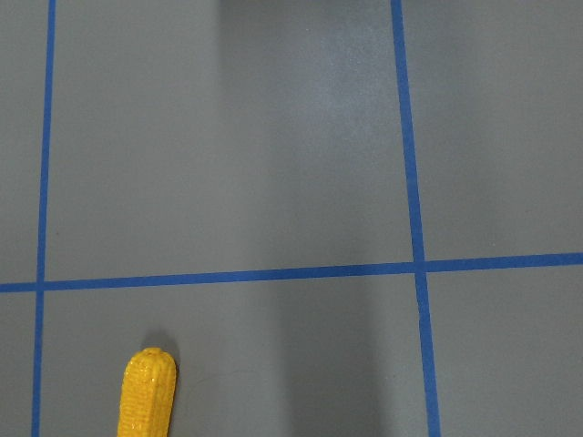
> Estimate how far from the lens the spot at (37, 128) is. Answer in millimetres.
about 489 millimetres
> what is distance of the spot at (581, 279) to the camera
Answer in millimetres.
about 353 millimetres
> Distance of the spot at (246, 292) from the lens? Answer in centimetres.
about 41.4 centimetres
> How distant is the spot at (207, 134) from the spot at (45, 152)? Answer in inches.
about 7.9 inches
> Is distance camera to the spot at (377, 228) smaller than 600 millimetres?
yes
